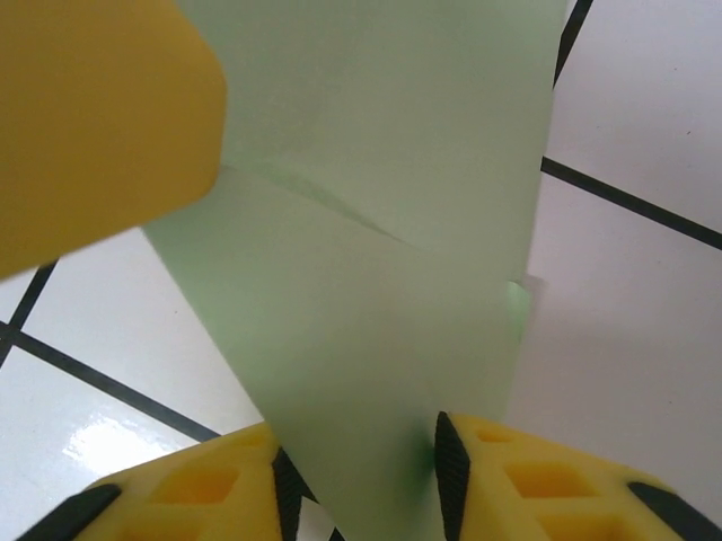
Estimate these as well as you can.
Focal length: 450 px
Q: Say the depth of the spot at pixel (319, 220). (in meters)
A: about 0.112 m
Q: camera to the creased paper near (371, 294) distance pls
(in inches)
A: about 4.2 in
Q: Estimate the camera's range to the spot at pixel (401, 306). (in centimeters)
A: about 10.8 cm
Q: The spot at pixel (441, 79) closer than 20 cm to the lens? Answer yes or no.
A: yes
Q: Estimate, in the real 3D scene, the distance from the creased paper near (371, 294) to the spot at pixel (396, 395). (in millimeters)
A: about 24 mm
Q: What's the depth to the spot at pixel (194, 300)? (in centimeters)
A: about 10.8 cm
